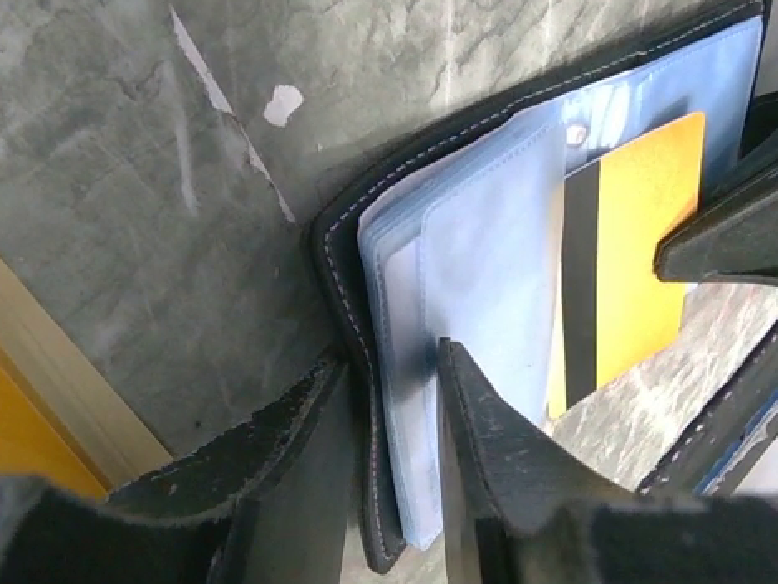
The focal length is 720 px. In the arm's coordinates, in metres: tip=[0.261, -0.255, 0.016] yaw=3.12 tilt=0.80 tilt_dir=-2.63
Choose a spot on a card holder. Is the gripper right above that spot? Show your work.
Card holder: pixel (712, 90)
Spot straight below the gripper: (395, 352)
Error right in the picture ≈ 0.109 m
Error up in the picture ≈ 0.036 m
Picture right, in the arm's axes = (cos(yaw), sin(yaw)) = (cos(3.12), sin(3.12)) = (-1.000, 0.022)
Picture up, in the arm's axes = (-sin(yaw), cos(yaw)) = (-0.022, -1.000)
Move = error right × picture right + error up × picture up = 0.109 × (-1.000, 0.022) + 0.036 × (-0.022, -1.000) = (-0.110, -0.034) m
Target = tip + move = (0.261, -0.255) + (-0.110, -0.034) = (0.151, -0.289) m
Distance to move = √((-0.110)² + (-0.034)²) = 0.115 m
Lined up (within 0.02 m)? 0.115 ≥ 0.02, so no
